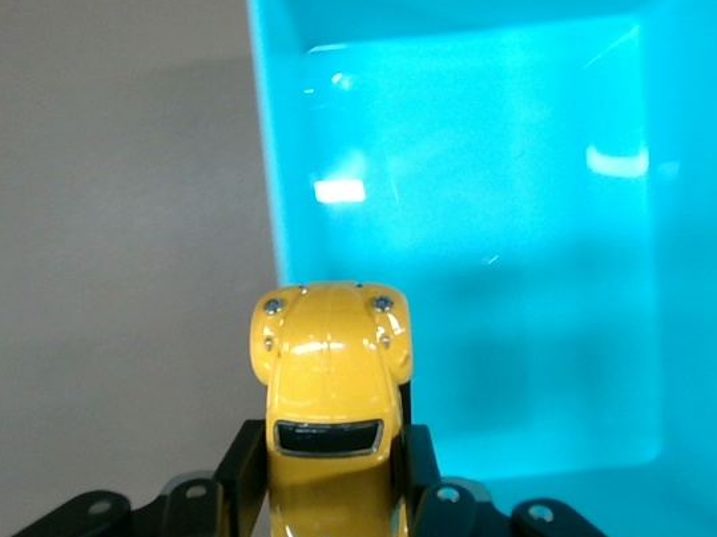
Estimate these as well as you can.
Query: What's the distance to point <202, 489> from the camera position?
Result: 117 mm
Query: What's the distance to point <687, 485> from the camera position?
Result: 313 mm
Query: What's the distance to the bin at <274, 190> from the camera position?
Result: 240 mm
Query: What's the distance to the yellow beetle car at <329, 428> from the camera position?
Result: 139 mm
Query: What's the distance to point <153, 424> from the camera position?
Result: 354 mm
